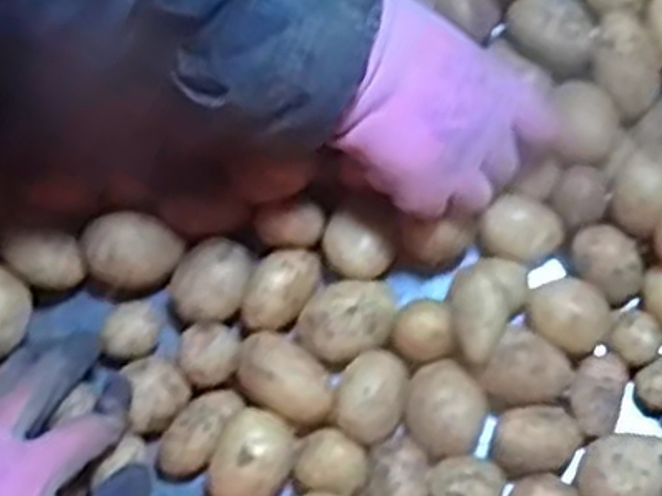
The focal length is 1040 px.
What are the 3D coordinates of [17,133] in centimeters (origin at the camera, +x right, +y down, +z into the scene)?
(-17.4, -6.3, 61.8)

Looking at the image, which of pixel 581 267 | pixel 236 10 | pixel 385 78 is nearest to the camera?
pixel 236 10

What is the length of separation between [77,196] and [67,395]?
4.91 inches

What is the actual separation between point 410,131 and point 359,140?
2.6 centimetres

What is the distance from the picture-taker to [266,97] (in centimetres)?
46.7

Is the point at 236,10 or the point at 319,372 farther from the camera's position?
the point at 319,372

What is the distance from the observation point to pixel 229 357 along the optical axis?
571 mm

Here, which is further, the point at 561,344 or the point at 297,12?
the point at 561,344

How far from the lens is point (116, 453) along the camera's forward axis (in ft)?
1.829

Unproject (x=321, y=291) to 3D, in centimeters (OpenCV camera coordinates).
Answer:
(-0.5, 2.4, 57.9)

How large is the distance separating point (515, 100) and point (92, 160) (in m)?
0.251

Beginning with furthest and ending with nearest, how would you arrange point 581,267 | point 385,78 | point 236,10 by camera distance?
point 581,267 → point 385,78 → point 236,10

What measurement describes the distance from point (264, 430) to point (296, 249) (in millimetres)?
104

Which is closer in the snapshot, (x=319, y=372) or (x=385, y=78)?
(x=385, y=78)

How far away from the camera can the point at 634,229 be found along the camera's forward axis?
0.552 meters

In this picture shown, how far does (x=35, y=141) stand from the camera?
24.39 inches

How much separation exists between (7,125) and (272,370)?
8.18 inches

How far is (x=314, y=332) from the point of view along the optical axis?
56.1 centimetres

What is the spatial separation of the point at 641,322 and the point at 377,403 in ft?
0.484

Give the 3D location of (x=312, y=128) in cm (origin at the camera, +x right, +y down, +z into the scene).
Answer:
(-0.8, -5.5, 49.3)

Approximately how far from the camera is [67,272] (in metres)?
0.604

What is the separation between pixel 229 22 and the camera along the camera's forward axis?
452 millimetres

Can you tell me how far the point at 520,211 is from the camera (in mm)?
568
